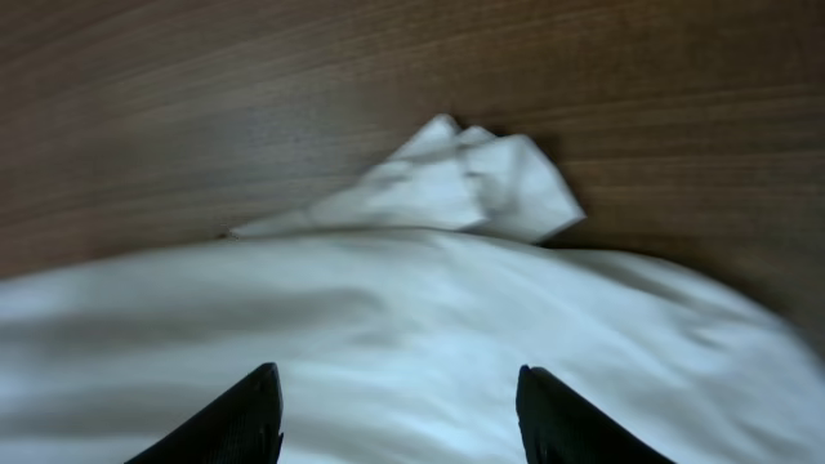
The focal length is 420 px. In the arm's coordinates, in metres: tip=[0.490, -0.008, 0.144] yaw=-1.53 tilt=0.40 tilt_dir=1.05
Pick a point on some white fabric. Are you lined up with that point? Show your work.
White fabric: pixel (400, 309)
Going straight down, the gripper lands at: (502, 238)
Gap right in the image ≈ -0.060 m
Gap up in the image ≈ -0.052 m
Image right, in the arm's axes = (cos(yaw), sin(yaw)) = (cos(-1.53), sin(-1.53)) = (0.041, -0.999)
Image up, in the arm's axes = (-sin(yaw), cos(yaw)) = (0.999, 0.041)
Move = gap right · image right + gap up · image up = -0.060 · (0.041, -0.999) + (-0.052) · (0.999, 0.041) = (-0.054, 0.058) m
New position = tip + move = (0.490, -0.008) + (-0.054, 0.058) = (0.436, 0.050) m
Distance to move = √((-0.054)² + 0.058²) = 0.079 m
Lined up (within 0.02 m)? 0.079 ≥ 0.02, so no
